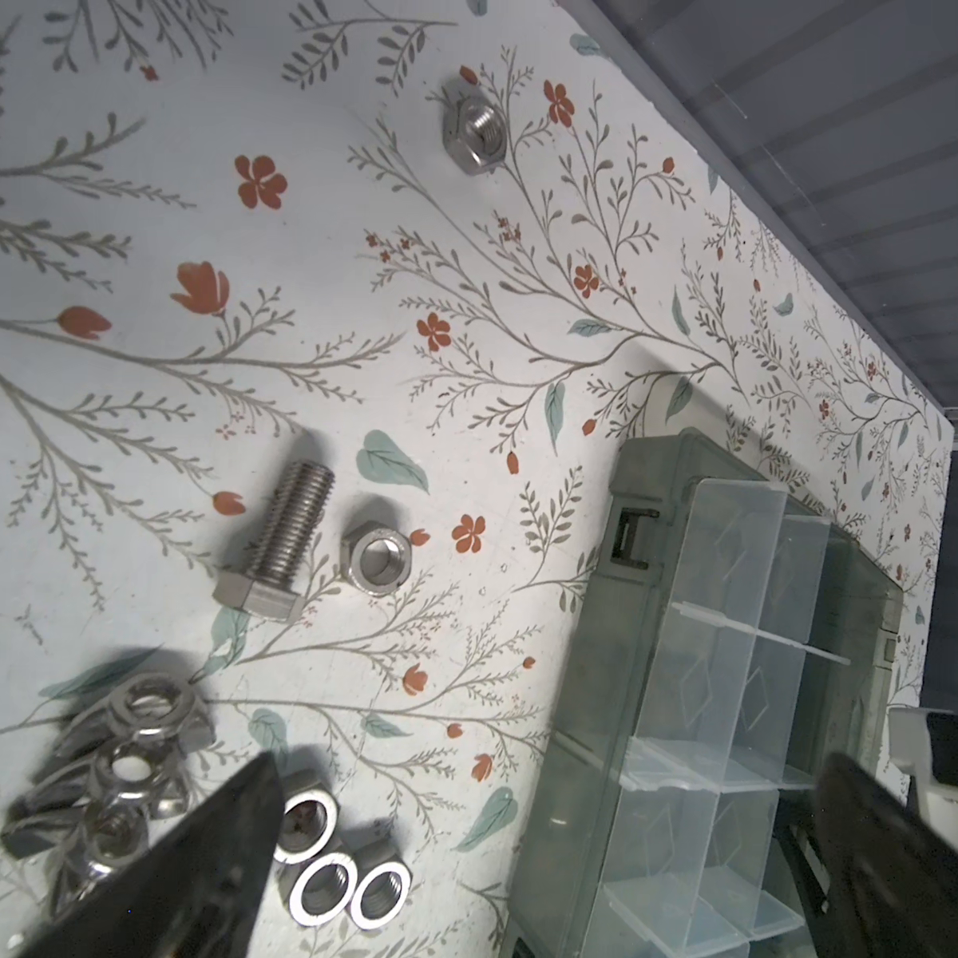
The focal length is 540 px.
Q1. On a mirror-reversed display of this view, which side of the stray silver hex nut @ x=476, y=121 would the silver bolt @ x=257, y=590 show up on, right or left?
A1. Right.

Q2. If someone looks at a mirrored copy of this photo, which side, right or left, should they search for the silver bolt @ x=257, y=590?
A2. Right.

Q3. If the photo is cropped starting at the lower edge, would the stray silver hex nut @ x=476, y=121 be removed before the silver bolt @ x=257, y=590?
A3. No.

